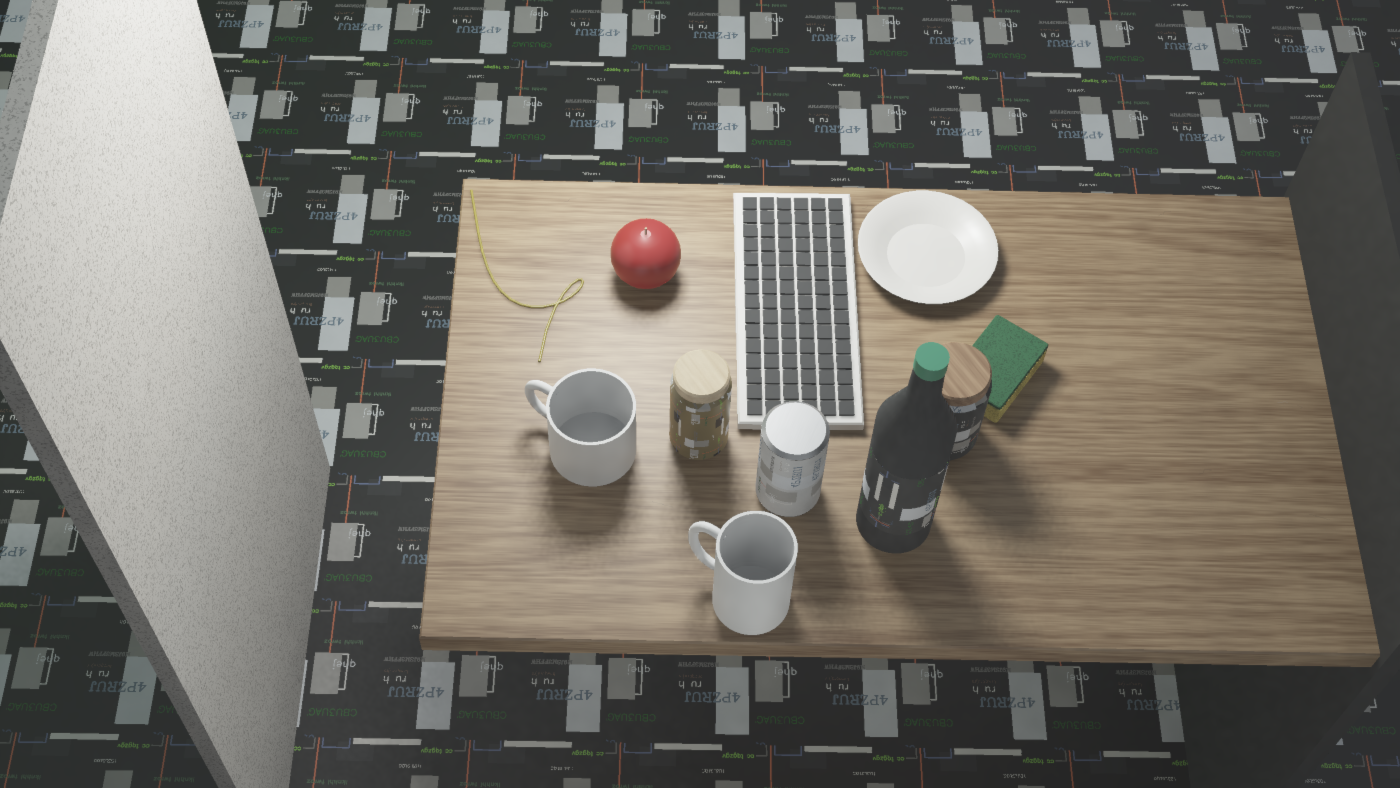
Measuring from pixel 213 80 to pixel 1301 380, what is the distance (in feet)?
3.90

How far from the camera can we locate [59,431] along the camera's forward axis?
148.4 centimetres

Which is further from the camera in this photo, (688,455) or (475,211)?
(475,211)

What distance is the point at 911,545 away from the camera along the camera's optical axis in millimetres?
1856

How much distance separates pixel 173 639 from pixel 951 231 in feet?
3.05

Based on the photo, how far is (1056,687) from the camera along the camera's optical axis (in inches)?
99.63

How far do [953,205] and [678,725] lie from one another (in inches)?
32.64

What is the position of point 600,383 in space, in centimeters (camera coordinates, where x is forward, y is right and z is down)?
(189.0, -10.0, -1.1)

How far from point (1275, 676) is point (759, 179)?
1.22m

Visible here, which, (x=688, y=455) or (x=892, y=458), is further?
(x=688, y=455)

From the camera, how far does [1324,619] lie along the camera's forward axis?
1837 millimetres

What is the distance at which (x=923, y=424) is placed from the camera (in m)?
1.68

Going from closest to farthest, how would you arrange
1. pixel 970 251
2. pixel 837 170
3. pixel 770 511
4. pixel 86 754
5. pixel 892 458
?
pixel 892 458, pixel 770 511, pixel 970 251, pixel 86 754, pixel 837 170

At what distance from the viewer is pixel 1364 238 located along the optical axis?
188.3 cm

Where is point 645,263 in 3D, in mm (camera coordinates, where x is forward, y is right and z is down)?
(1973, -57, -138)

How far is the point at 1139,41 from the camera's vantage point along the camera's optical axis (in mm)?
3159

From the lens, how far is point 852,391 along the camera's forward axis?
194.4 centimetres
